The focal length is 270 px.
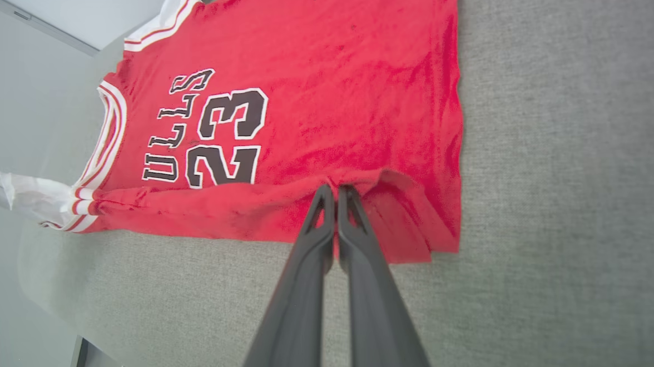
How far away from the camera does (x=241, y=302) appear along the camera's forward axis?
0.197 m

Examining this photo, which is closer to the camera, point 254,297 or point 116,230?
point 254,297

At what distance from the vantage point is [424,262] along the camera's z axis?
0.141 meters

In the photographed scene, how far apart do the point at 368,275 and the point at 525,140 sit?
0.119 meters

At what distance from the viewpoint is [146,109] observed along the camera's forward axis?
315mm

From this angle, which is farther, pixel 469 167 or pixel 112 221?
pixel 112 221

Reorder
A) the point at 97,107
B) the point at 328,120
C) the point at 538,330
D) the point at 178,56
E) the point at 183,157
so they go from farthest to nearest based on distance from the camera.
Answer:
1. the point at 97,107
2. the point at 178,56
3. the point at 183,157
4. the point at 328,120
5. the point at 538,330

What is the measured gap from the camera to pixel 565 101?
0.127 m

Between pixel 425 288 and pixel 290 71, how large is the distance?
17.9cm

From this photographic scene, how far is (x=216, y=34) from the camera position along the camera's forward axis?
285mm

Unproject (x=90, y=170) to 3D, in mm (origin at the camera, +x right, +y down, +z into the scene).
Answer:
(-293, -16, 332)

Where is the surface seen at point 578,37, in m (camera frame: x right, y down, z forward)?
(0.130, -0.076, 0.130)

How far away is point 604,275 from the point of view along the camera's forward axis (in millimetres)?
109

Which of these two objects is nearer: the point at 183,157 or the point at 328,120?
the point at 328,120

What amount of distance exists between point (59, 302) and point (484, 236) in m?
0.488

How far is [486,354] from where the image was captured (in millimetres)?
124

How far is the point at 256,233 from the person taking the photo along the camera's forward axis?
0.625 ft

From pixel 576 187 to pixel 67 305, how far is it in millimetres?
507

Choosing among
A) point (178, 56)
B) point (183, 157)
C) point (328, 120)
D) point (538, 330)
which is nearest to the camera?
point (538, 330)

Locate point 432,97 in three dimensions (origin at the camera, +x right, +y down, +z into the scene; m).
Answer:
(0.061, -0.050, 0.155)

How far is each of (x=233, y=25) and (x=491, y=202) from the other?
28.7 centimetres

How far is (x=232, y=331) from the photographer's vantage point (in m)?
0.198

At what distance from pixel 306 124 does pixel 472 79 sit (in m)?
0.107
